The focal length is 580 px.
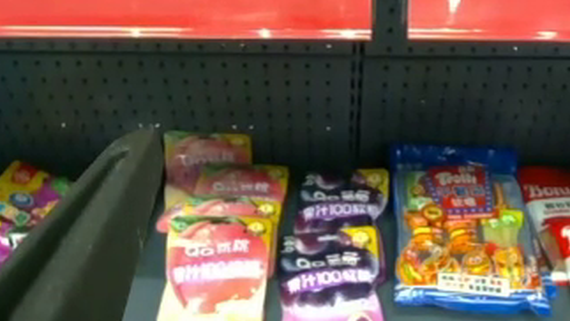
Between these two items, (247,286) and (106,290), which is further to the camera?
(247,286)

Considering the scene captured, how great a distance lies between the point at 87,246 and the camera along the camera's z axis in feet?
0.300

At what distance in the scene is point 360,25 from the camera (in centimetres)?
28.7

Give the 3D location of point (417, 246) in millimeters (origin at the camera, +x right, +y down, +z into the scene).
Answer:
(147, 95, 617)

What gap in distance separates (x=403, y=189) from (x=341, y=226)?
87 millimetres

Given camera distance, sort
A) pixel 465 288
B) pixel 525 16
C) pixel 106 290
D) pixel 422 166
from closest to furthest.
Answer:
pixel 106 290 < pixel 525 16 < pixel 465 288 < pixel 422 166

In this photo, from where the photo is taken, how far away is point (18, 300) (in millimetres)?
83

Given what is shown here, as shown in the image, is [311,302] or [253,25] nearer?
[253,25]

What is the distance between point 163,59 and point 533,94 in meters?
0.446

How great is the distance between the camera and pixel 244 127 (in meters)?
0.739

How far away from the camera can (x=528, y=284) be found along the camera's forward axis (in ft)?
1.889

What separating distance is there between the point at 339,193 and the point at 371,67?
0.513 feet

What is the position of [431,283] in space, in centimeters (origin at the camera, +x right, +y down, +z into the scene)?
(15.4, 12.9, 58.3)

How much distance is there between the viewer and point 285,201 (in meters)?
0.712

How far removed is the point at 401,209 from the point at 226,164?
238mm

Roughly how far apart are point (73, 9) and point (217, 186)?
1.433 feet

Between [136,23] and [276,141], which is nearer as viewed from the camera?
[136,23]

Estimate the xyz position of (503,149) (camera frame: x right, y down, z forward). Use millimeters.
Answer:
(288, -15, 725)

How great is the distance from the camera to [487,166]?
698 millimetres

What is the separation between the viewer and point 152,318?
2.004ft

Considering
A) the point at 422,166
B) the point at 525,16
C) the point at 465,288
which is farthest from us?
the point at 422,166

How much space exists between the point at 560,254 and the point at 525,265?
0.159 feet

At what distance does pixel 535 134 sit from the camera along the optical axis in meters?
0.723
